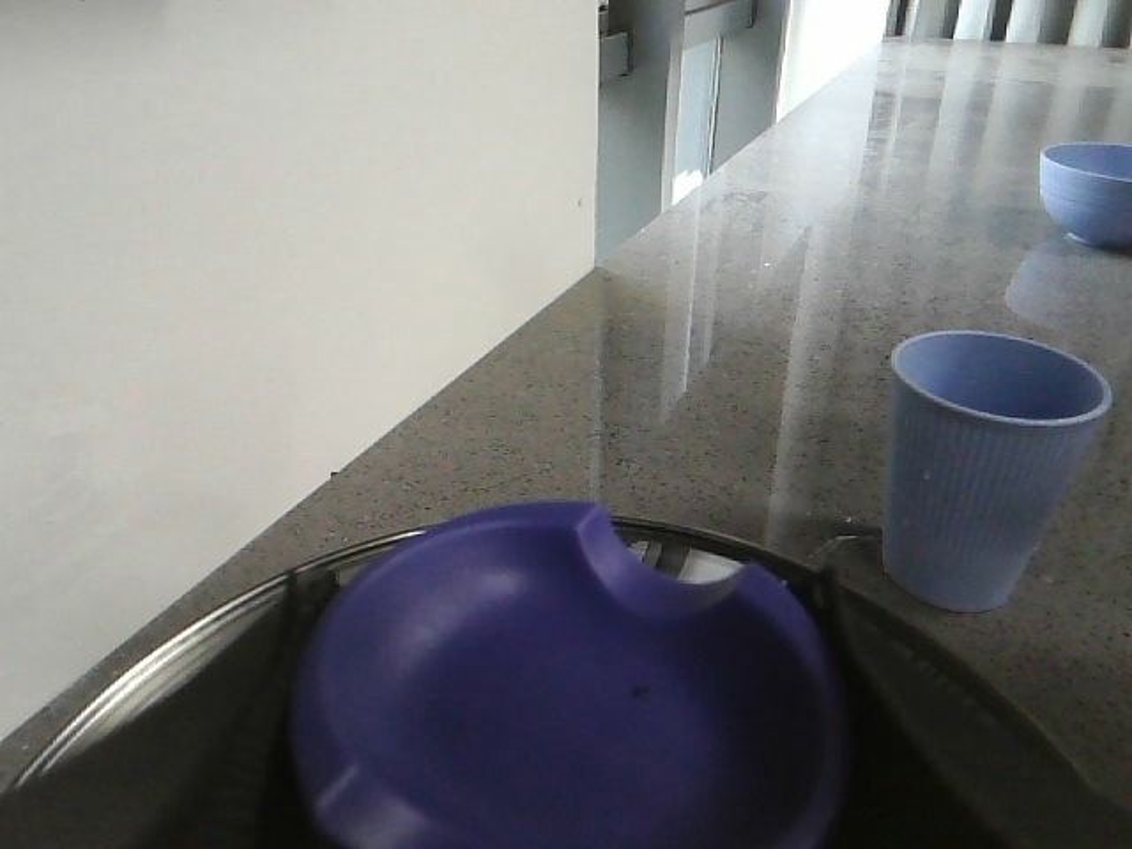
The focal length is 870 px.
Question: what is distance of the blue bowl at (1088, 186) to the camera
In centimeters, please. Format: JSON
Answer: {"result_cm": 76.5}

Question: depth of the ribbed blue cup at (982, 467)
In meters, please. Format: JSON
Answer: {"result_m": 0.344}

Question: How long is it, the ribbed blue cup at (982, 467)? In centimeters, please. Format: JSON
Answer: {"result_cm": 12.0}

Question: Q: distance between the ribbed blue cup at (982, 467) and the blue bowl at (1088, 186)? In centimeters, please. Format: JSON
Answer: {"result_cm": 55.2}

